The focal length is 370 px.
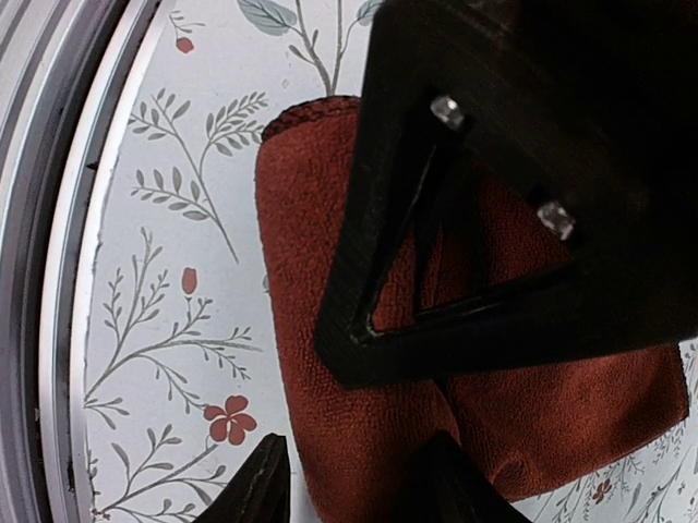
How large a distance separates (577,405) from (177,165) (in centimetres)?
16.9

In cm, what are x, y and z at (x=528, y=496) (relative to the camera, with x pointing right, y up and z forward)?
(7.0, -9.3, 11.4)

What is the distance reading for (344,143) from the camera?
81 millimetres

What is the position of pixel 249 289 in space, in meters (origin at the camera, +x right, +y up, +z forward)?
(-0.032, -0.010, 0.116)

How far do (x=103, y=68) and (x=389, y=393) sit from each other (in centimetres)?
17.1

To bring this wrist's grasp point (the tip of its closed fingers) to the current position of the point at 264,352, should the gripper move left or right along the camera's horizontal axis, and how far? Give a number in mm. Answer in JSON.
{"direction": "left", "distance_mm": 29}

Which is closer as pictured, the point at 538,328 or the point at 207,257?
the point at 538,328

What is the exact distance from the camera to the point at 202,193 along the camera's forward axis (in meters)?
0.114

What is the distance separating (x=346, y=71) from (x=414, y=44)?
0.275 feet

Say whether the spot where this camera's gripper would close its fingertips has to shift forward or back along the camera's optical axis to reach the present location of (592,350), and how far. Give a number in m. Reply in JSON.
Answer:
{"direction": "back", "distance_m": 0.048}

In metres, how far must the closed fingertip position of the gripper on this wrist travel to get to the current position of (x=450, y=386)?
0.035

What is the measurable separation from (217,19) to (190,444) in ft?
0.514

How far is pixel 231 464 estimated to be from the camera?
0.370 feet

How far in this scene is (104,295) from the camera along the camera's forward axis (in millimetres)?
108

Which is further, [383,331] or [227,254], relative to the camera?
[227,254]

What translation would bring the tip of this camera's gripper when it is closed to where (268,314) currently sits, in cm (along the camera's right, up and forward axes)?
(-2.8, 3.5, 2.3)

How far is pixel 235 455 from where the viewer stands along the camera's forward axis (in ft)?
0.371

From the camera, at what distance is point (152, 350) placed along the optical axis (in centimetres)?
11.0

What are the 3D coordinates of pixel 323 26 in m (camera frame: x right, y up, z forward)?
(-0.010, 0.087, 0.121)

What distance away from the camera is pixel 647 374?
12.1cm

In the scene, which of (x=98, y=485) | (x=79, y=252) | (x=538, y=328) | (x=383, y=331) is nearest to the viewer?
(x=538, y=328)

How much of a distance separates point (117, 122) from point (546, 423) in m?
0.201

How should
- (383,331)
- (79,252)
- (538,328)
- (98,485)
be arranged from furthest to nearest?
(79,252) > (98,485) > (383,331) > (538,328)

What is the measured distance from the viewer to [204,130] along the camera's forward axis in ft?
0.376

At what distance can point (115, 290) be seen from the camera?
10.9 cm

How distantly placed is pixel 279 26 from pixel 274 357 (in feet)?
0.391

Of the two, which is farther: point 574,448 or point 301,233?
point 574,448
